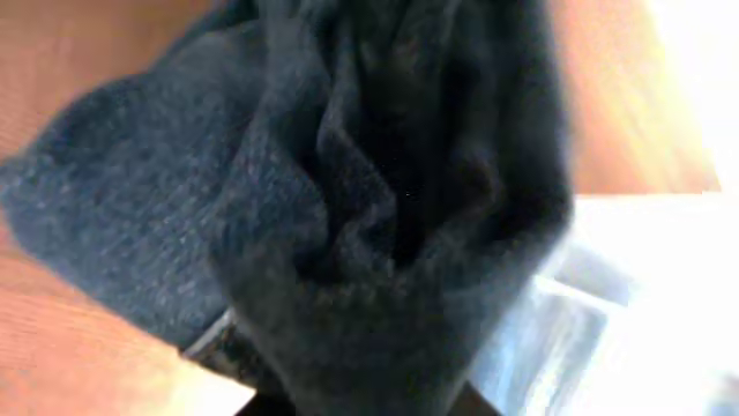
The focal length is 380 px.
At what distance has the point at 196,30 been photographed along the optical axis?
0.152m

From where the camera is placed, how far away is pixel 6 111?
0.127 m

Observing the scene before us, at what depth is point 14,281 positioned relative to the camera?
0.133 metres

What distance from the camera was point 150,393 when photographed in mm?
162

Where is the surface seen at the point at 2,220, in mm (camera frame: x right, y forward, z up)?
(-127, 128, -4)

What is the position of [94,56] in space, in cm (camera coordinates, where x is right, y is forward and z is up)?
(-10.3, 13.8, 5.7)

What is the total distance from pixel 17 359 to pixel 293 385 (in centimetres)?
14.0

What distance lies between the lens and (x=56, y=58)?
0.132m

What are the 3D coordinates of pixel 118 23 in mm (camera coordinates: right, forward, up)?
(-96, 141, 70)

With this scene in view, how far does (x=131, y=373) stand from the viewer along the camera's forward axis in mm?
157

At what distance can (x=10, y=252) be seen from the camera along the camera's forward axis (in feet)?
0.431

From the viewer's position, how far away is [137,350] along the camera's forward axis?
6.18 inches

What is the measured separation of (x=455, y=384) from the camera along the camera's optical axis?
63 millimetres

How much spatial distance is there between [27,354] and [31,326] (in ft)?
0.034
